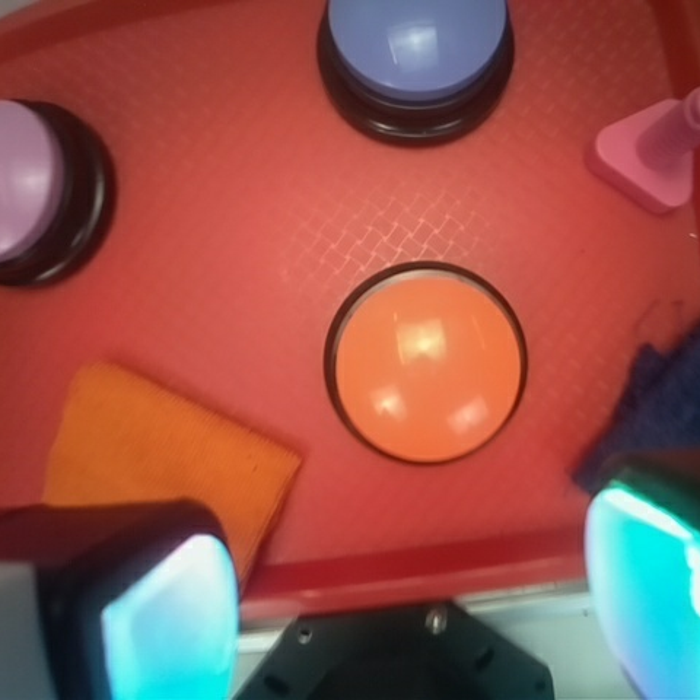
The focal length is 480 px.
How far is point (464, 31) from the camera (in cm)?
18.3
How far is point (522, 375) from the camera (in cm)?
19.4
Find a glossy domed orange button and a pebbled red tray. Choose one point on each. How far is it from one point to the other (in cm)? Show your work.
Glossy domed orange button: pixel (426, 343), depth ≈ 18.4 cm
Pebbled red tray: pixel (260, 207), depth ≈ 21.5 cm
Difference in the image plane ≈ 9.7 cm
Depth difference = 21.5 − 18.4 = 3.1 cm
Distance = √(difference in the image plane² + depth difference²) = √(9.7² + 3.1²) = 10.2 cm
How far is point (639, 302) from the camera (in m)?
0.22
